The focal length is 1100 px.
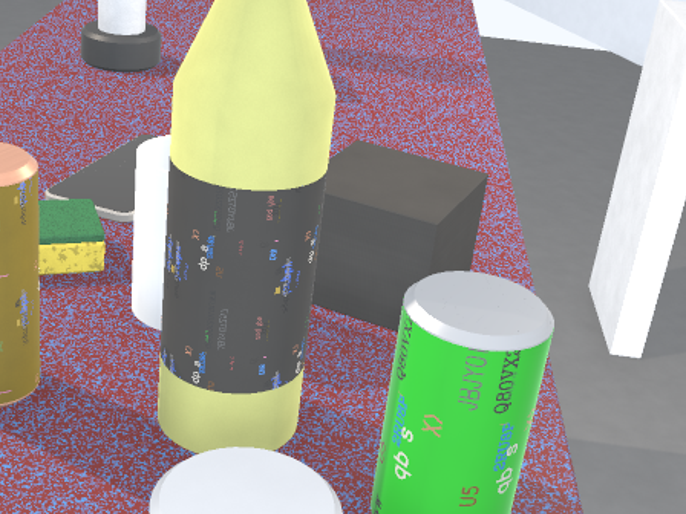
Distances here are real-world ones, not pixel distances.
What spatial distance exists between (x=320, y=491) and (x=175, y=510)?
6.6 centimetres

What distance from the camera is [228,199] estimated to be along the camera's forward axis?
1.626 ft

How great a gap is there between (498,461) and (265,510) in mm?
104

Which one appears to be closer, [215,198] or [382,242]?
[215,198]

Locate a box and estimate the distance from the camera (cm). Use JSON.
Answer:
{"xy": [391, 228], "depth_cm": 67.1}

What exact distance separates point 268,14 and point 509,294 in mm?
162

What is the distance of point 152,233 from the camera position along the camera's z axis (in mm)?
640

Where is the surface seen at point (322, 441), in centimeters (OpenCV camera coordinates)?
(-1.1, 9.8, 58.3)

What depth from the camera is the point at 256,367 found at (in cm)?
53.8

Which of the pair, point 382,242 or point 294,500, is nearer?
point 294,500

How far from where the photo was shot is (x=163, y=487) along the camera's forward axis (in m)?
0.48

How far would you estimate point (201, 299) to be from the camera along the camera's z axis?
0.52 metres

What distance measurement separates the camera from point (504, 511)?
50.8 centimetres

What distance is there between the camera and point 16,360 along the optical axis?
1.847ft

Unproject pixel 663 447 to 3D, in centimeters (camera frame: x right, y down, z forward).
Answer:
(65.5, 39.0, 227.8)

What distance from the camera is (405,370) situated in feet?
1.58

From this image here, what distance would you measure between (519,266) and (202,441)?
1.083 ft
